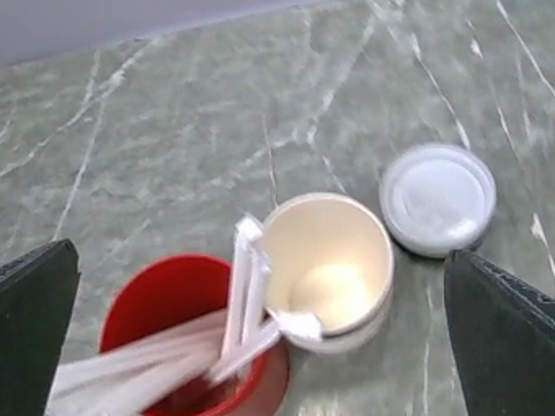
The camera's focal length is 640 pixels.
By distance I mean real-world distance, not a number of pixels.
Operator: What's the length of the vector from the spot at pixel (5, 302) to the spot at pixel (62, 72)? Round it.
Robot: 0.62 m
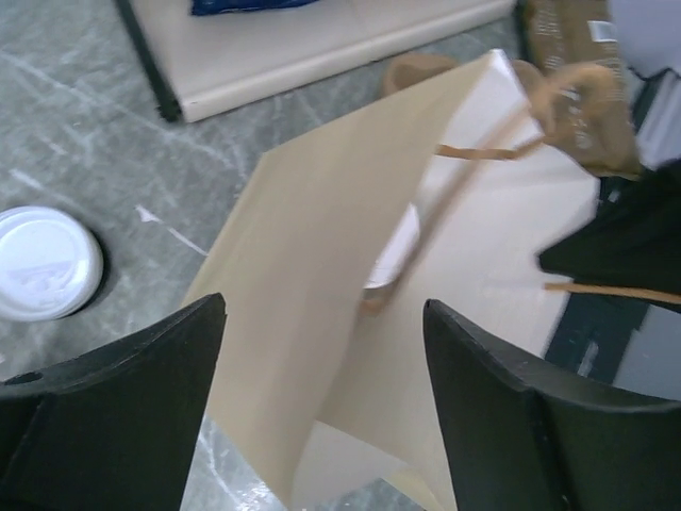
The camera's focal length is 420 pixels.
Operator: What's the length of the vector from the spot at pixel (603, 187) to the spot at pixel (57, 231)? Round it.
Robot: 0.64 m
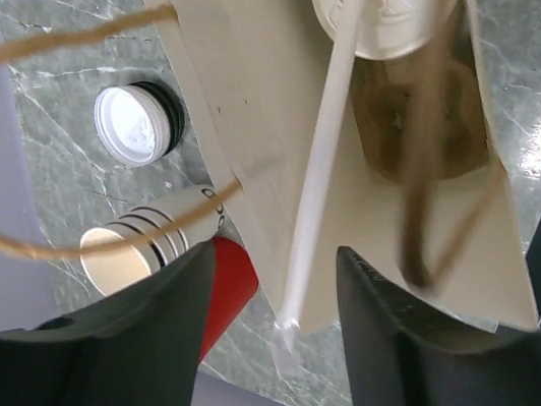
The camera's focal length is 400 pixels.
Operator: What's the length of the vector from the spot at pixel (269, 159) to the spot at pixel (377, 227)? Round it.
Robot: 0.12 m
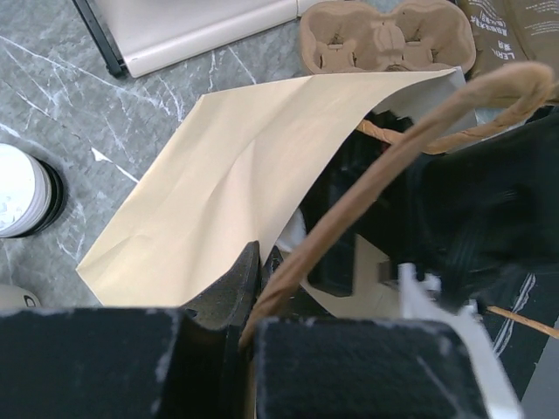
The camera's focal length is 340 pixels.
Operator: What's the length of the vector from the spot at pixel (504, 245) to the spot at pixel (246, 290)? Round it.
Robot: 0.10 m
